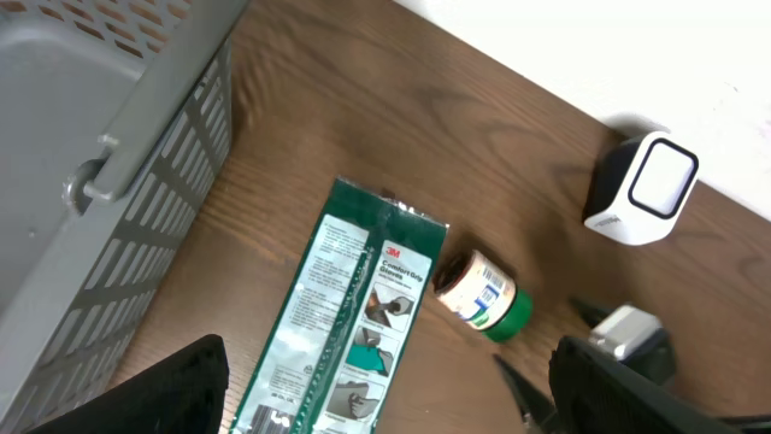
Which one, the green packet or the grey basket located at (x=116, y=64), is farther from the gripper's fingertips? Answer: the grey basket
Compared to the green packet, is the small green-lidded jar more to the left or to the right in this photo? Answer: right
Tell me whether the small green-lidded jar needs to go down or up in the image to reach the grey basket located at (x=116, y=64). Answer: up
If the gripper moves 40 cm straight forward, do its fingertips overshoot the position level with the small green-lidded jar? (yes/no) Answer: yes
